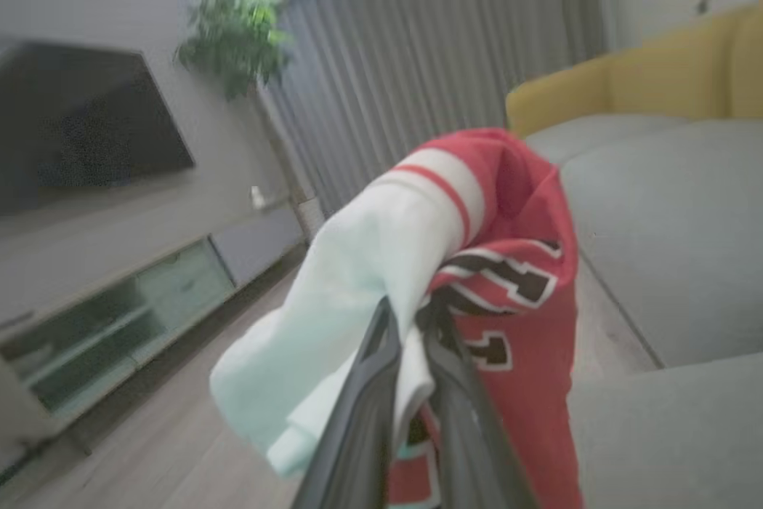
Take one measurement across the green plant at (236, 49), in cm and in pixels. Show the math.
Physical size: about 72.1 cm
Endpoints: (176, 49), (283, 49)
Size in pixels = 283 - 176 = 107 px
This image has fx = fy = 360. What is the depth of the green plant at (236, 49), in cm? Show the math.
Distance = focal length * physical size / size in pixels = 360 * 72.1 / 107 = 242.6 cm
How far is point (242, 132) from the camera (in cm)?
284.9
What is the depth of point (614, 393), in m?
0.31
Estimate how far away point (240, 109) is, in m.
2.88
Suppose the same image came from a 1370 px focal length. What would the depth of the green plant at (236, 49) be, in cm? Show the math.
Distance = focal length * physical size / size in pixels = 1370 * 72.1 / 107 = 923.1 cm
